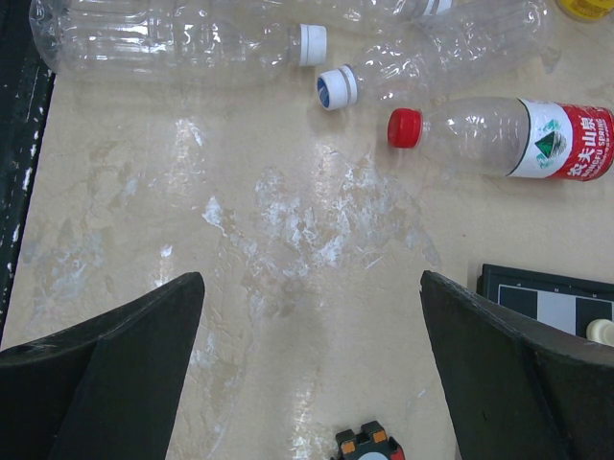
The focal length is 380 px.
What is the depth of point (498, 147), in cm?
30.1
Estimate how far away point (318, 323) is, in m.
0.306
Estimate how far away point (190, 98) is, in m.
0.321
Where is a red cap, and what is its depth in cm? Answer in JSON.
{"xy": [404, 125], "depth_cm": 29.8}
